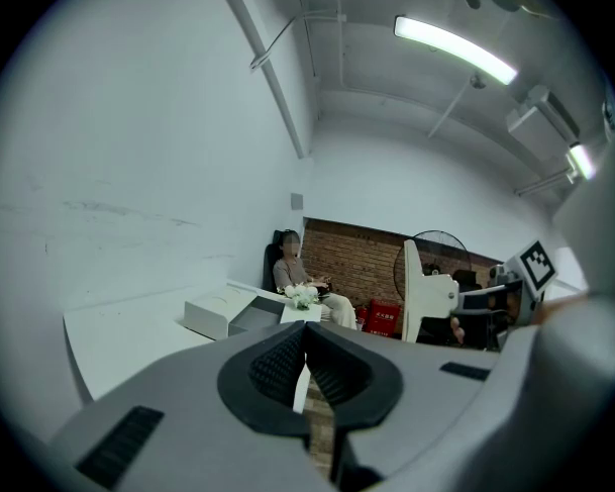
* **greater camera distance (the surface at (275, 143), the box @ (220, 313)):** surface at (275, 143)
* **the surface at (397, 197) depth (from camera) (metres):** 1.776
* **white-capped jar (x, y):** not in the image
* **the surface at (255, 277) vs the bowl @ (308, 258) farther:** not in this picture
